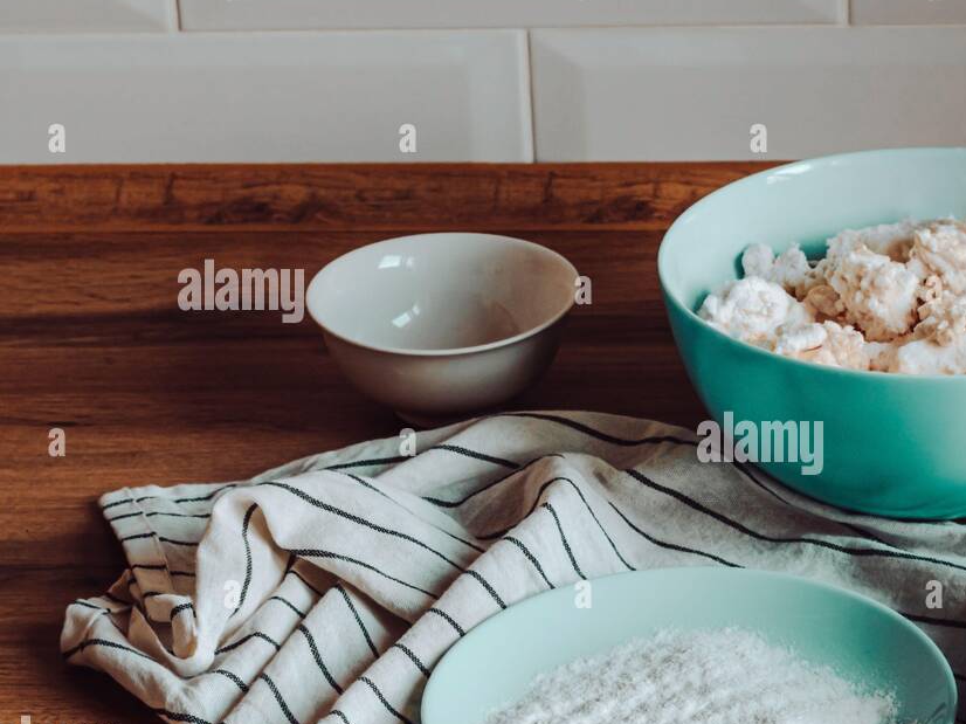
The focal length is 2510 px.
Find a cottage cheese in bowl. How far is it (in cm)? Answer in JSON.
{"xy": [936, 302], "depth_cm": 98.2}
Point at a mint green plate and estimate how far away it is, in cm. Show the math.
Location: (697, 602)
Endpoints: (436, 667), (952, 676)
Span in pixels = √((952 − 436)² + (676 − 667)²) = 516 px
True span ≈ 18.6 cm
Depth = focal length × true span / span in pixels = 2510 × 18.6 / 516 = 90.5 cm
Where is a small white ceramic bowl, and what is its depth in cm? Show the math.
Location: (442, 319)
Endpoints: (318, 326), (567, 311)
Span in pixels = √((567 − 318)² + (326 − 311)²) = 249 px
True span ≈ 11.0 cm
Depth = focal length × true span / span in pixels = 2510 × 11.0 / 249 = 110.9 cm
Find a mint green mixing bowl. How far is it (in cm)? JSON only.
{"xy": [925, 413], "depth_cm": 92.3}
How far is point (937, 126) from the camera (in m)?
1.287
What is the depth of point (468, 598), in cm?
91.7
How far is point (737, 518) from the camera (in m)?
0.991
